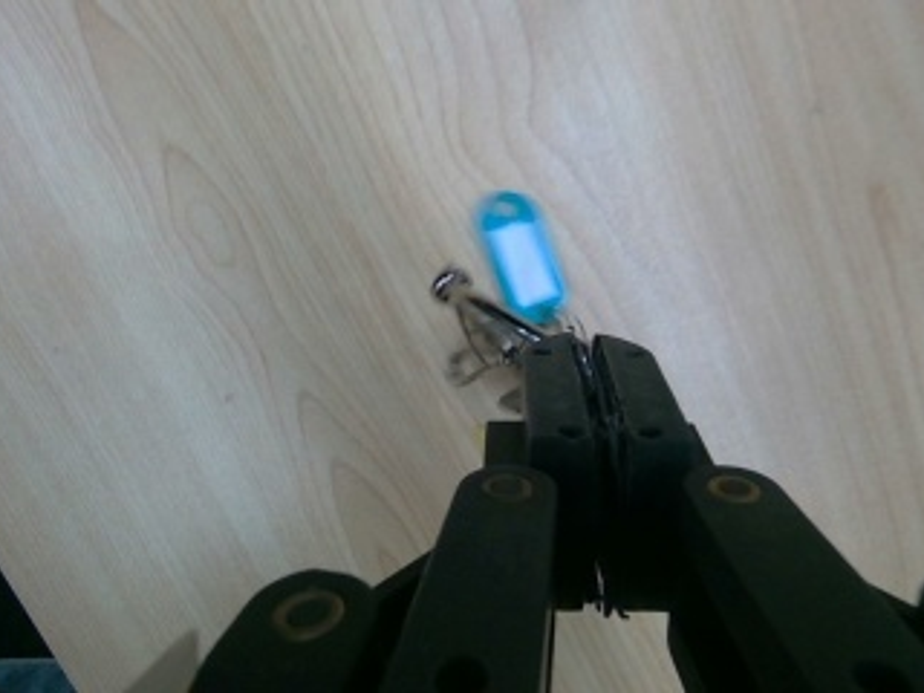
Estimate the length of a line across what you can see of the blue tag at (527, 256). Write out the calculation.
Real span: about 2.3 cm
Edges: (494, 269), (553, 247)
Apparent span = sqrt((553 - 494)^2 + (269 - 247)^2) = 63 px
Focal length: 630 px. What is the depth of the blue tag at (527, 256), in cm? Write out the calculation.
Distance = focal length * real span / apparent span = 630 * 2.3 / 63 = 23.0 cm
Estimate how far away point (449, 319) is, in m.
0.227
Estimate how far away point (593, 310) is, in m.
0.230
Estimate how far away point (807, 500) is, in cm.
24.5
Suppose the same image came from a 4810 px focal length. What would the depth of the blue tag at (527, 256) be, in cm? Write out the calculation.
Distance = focal length * real span / apparent span = 4810 * 2.3 / 63 = 175.6 cm
